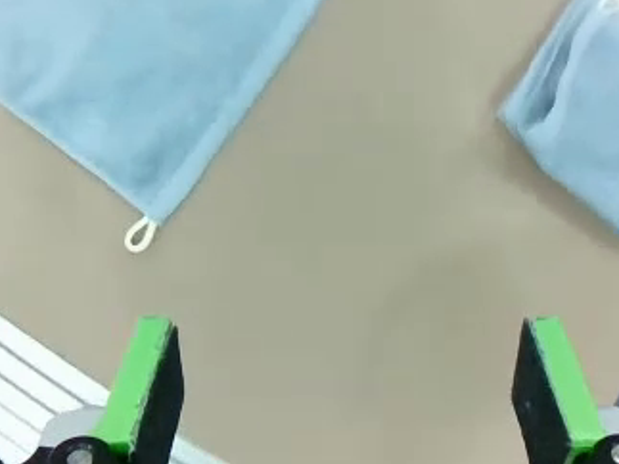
As far as I can tell, point (365, 213) is 59 centimetres from the camera.
Seen from the camera, point (161, 29) lies at a depth of 58 centimetres.
Relative to the camera, point (255, 177) sits at a depth of 59 centimetres.
Point (211, 190) sits 58 centimetres from the camera.
The actual distance between point (161, 29) and point (211, 190) is close to 15 centimetres.
Point (223, 277) sits 58 centimetres from the camera.
